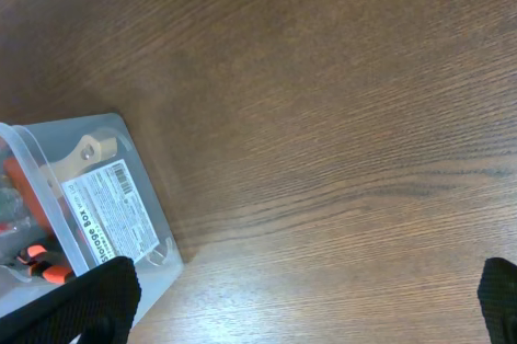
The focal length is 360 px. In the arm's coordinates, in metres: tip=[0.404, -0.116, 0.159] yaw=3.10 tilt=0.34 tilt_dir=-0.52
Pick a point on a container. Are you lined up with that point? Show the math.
Container: pixel (58, 194)
Spot straight below the gripper: (380, 134)
Error right in the picture ~ -0.204 m
Error up in the picture ~ -0.038 m
Picture right, in the arm's axes = (cos(yaw), sin(yaw)) = (cos(3.10), sin(3.10)) = (-0.999, 0.042)
Picture up, in the arm's axes = (-sin(yaw), cos(yaw)) = (-0.042, -0.999)
Move = error right * picture right + error up * picture up = -0.204 * (-0.999, 0.042) + (-0.038) * (-0.042, -0.999) = (0.205, 0.029) m
Target = tip + move = (0.404, -0.116) + (0.205, 0.029) = (0.609, -0.087) m
Distance to move = sqrt(0.205**2 + 0.029**2) = 0.207 m
Lined up (within 0.02 m)? 0.207 >= 0.02, so no
